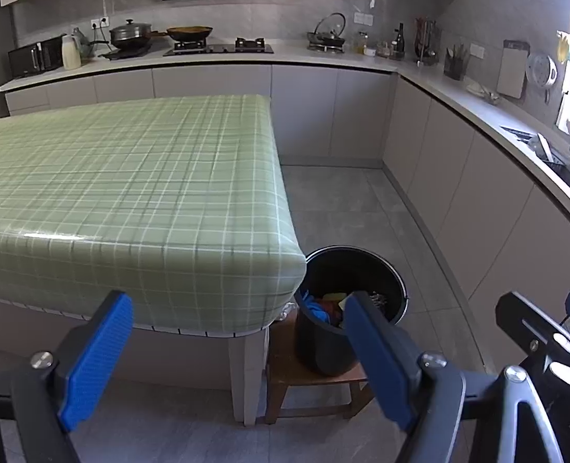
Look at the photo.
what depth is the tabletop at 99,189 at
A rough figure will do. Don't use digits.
Four hundred forty-eight millimetres
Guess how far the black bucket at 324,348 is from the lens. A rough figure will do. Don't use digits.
Five hundred seventy-seven millimetres
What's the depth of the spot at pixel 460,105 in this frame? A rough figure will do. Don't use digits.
One thousand one hundred sixty-eight millimetres
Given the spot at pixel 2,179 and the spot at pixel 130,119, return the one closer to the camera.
The spot at pixel 2,179
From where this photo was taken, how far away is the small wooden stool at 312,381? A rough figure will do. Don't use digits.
Six hundred forty-eight millimetres
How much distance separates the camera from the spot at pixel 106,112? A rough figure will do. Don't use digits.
Seven hundred seventeen millimetres
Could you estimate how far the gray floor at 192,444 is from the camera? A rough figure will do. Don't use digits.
Eight hundred six millimetres
